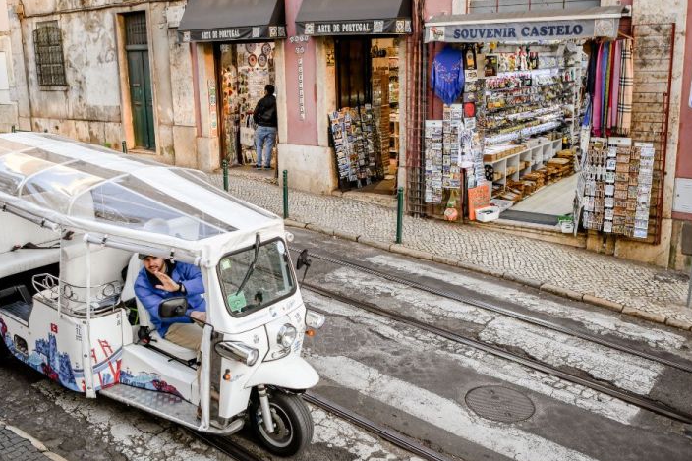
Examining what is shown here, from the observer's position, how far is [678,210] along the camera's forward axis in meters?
10.4

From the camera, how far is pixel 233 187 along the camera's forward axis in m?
15.2

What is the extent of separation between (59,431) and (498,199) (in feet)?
30.8

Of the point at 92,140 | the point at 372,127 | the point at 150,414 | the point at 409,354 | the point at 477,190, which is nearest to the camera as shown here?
the point at 150,414

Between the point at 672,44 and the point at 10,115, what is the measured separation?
65.2ft

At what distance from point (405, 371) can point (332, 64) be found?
865 centimetres

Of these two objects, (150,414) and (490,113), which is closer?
(150,414)

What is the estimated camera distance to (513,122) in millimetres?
14444

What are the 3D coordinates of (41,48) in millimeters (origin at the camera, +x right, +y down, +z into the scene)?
(-9008, -5382, 20537)

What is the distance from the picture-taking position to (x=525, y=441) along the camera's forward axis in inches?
239

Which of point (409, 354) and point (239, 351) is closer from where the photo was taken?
point (239, 351)

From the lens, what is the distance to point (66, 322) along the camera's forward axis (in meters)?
5.91

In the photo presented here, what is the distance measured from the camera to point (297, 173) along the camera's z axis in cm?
1520

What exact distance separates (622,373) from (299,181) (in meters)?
9.09

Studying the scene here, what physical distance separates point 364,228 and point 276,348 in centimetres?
684

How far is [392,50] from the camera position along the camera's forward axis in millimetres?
15161

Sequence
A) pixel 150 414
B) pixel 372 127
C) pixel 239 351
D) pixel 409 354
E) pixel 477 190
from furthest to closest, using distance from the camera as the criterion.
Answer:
pixel 372 127 → pixel 477 190 → pixel 409 354 → pixel 150 414 → pixel 239 351

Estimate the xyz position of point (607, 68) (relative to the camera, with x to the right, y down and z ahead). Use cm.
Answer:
(386, -239, 1047)

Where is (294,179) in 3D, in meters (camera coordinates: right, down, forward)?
(-1.12, -1.11, 15.30)

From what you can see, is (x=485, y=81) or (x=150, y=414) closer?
(x=150, y=414)

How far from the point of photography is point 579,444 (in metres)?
6.04

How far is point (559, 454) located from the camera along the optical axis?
5888 mm

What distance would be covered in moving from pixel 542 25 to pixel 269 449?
306 inches
